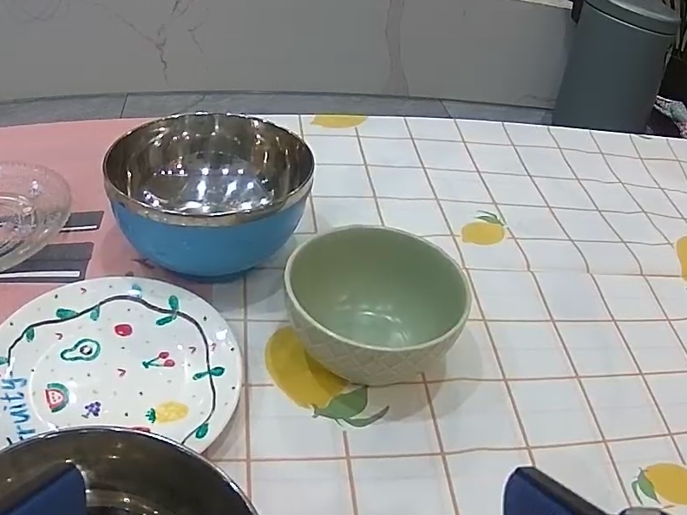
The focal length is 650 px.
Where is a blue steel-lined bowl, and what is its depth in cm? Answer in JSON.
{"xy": [208, 192], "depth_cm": 41.6}
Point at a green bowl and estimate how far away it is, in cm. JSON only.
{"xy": [376, 301], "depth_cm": 38.0}
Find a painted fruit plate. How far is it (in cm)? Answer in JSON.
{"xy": [121, 352], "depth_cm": 35.6}
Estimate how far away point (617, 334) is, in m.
0.402
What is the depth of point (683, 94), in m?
1.604
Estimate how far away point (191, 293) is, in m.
0.381
